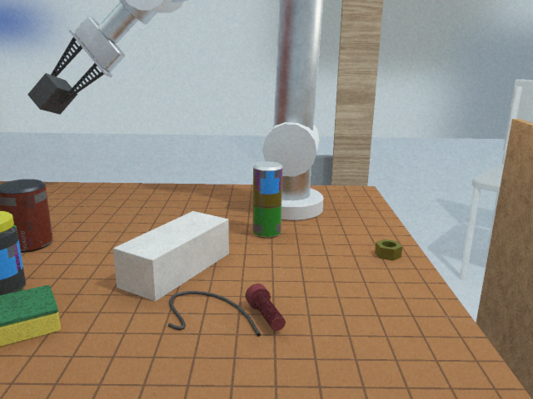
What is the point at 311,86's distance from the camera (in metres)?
0.91

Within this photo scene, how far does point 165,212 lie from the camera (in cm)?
99.9

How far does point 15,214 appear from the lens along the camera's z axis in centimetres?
77.8

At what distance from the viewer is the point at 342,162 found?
2.58m

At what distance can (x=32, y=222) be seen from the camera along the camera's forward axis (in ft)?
2.60

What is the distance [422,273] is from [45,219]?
630 millimetres

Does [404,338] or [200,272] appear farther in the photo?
[200,272]

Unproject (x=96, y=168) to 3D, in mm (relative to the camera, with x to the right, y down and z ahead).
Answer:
(-1370, -251, 3842)

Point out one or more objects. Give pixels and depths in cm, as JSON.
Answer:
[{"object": "nut", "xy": [388, 249], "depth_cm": 79.1}, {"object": "box", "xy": [171, 254], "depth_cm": 67.3}]

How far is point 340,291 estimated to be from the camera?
695 millimetres

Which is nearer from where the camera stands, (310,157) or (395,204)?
(310,157)

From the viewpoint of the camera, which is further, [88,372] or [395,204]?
[395,204]

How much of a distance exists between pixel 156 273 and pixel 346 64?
200.9cm

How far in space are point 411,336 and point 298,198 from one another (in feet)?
1.43

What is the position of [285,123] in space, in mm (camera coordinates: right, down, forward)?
(36, -146, 915)

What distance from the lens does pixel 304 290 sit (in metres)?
0.70

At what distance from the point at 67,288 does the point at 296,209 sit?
448 millimetres

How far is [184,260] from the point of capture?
702 millimetres
